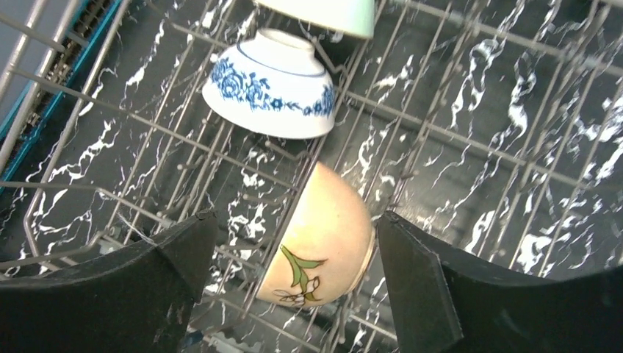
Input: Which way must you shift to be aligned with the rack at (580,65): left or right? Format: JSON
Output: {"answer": "right"}
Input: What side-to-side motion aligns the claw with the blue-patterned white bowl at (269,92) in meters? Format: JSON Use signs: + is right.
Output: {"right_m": -0.022}
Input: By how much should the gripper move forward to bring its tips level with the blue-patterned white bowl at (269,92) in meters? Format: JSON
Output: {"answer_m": 0.114}
